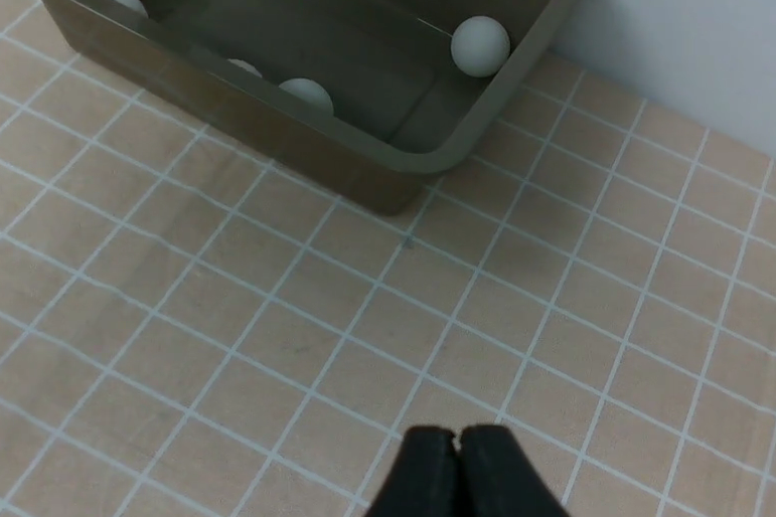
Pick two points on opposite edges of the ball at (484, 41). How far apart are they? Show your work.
Real size ≈ 3.9 cm
Edge pixels: (458, 68), (501, 25)
Apparent size = √((501 - 458)² + (68 - 25)²) = 61 px
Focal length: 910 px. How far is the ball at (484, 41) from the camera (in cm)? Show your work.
Depth = focal length × real size / apparent size = 910 × 3.9 / 61 = 58.2 cm
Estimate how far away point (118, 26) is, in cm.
47.8
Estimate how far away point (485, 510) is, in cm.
9.2
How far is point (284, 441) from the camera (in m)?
0.464
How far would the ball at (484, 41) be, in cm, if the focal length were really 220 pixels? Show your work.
Depth = focal length × real size / apparent size = 220 × 3.9 / 61 = 14.1 cm
